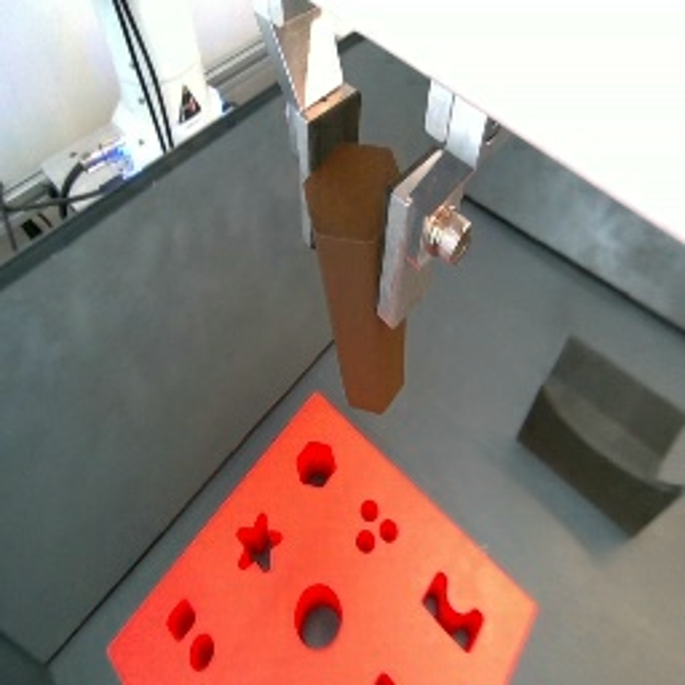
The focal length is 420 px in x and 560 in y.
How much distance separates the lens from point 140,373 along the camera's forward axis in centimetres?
38.7

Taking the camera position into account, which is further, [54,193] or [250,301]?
[54,193]

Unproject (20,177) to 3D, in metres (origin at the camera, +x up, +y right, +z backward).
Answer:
(0.234, -0.584, -0.771)

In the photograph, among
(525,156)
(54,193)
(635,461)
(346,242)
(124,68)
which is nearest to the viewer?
(346,242)

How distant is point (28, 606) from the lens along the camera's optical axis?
1.117 feet

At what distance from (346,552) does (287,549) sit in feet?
0.157

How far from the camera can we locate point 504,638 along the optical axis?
0.306m

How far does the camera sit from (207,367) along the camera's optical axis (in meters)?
0.421

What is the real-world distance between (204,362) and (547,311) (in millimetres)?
410

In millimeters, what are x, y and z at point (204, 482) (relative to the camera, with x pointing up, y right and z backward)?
(-103, -130, -419)

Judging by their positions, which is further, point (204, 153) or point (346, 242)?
point (204, 153)

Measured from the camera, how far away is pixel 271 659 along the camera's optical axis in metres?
0.304

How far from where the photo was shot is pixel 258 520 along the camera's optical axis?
358 mm

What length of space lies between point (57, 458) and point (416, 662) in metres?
0.314

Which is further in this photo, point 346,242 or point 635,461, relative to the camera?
point 635,461

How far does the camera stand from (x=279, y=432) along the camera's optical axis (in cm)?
45.1

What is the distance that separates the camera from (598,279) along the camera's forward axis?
538 mm

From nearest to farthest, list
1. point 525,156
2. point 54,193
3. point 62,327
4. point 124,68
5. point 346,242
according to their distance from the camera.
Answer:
point 346,242 → point 62,327 → point 124,68 → point 525,156 → point 54,193

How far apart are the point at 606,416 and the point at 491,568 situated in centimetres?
21.1

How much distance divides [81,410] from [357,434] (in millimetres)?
243

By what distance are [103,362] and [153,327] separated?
0.161ft

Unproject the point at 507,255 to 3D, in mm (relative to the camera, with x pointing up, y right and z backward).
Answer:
(92, 235, -569)

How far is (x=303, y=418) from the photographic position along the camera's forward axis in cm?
40.0
